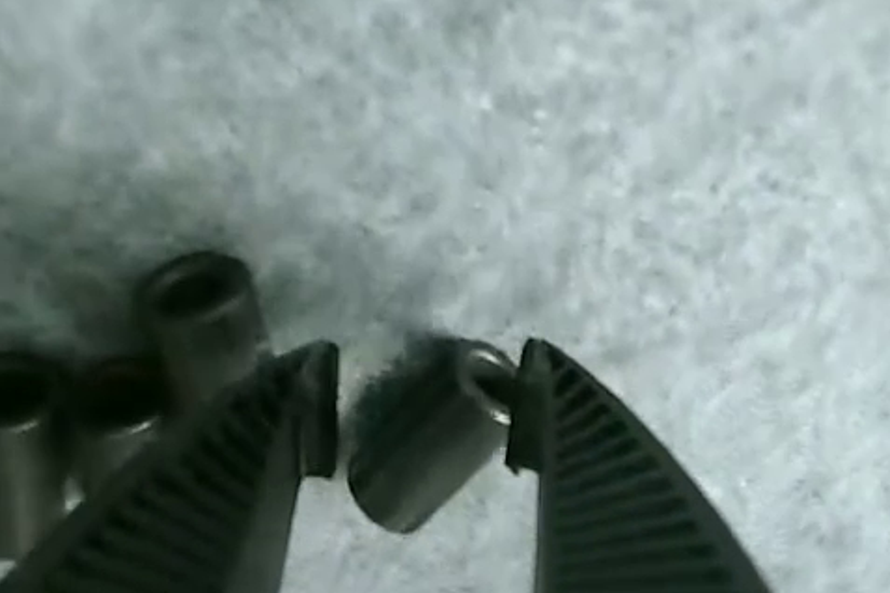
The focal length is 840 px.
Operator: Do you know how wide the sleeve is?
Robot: 1 inch
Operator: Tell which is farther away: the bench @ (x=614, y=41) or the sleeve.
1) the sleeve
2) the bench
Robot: 1) the sleeve
